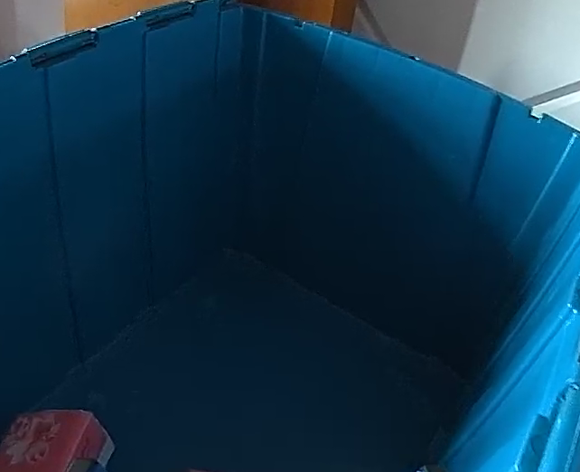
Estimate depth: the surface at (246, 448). I'd say 0.460 metres.
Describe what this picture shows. A view down into a nearly empty blue plastic bin, with a red object at the lower left.
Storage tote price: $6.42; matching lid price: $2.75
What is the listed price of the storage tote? $6.42
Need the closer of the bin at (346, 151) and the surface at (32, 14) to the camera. The bin at (346, 151), it seems.
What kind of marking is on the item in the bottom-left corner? A pale, blotchy pattern
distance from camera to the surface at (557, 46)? Depth: 0.562 metres.
